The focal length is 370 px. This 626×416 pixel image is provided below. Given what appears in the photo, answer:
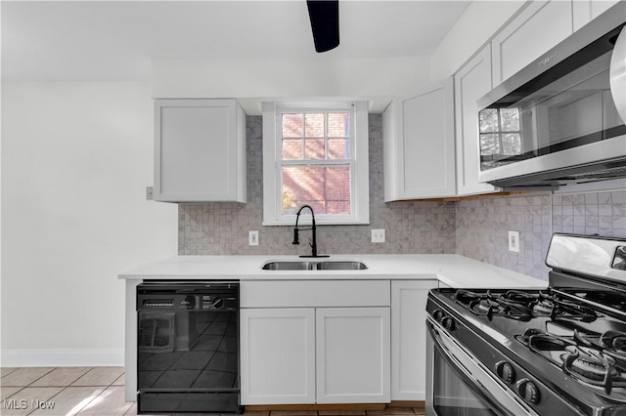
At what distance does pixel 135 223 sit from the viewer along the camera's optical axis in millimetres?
2920

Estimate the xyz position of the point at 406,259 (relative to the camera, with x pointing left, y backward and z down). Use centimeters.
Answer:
(-66, -261, 37)

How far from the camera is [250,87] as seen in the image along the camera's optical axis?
248 cm

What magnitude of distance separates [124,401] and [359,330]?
58.4 inches

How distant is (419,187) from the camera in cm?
232

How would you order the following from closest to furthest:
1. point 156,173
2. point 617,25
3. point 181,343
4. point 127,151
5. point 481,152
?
1. point 617,25
2. point 481,152
3. point 181,343
4. point 156,173
5. point 127,151

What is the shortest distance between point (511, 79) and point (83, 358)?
3362 mm

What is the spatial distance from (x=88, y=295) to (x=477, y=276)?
9.36ft

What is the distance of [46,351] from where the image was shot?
2.88 meters

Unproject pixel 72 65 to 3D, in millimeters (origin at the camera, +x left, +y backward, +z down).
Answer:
(1716, -2625, -1017)

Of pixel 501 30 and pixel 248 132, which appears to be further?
pixel 248 132

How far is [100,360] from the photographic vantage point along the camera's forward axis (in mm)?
2875

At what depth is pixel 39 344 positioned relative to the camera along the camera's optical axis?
114 inches

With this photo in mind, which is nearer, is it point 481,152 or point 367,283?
point 481,152

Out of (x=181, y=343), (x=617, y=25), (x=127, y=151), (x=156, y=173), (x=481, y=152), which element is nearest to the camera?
(x=617, y=25)

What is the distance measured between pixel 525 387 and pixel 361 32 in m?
2.01

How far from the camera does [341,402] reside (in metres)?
2.06

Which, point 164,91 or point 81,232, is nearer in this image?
point 164,91

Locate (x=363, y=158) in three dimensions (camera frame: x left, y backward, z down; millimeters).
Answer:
(-383, -2791, -375)

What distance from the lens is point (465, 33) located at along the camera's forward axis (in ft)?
6.48

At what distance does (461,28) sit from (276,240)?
6.04ft

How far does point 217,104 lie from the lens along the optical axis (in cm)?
247

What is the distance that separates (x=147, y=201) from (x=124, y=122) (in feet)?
2.14
